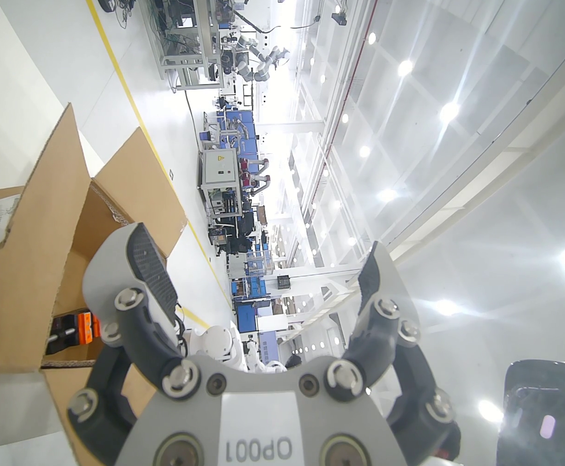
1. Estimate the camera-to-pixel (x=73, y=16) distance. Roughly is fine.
about 1.1 m
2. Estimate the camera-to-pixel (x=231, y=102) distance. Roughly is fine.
about 6.5 m
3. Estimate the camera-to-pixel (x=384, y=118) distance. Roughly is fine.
about 4.4 m
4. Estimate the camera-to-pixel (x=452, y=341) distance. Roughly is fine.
about 3.4 m
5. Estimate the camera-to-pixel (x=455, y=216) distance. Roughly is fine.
about 3.4 m
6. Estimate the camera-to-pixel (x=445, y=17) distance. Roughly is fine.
about 2.9 m
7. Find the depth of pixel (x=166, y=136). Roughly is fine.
about 2.8 m
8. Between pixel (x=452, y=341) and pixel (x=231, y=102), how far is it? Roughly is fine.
about 7.6 m
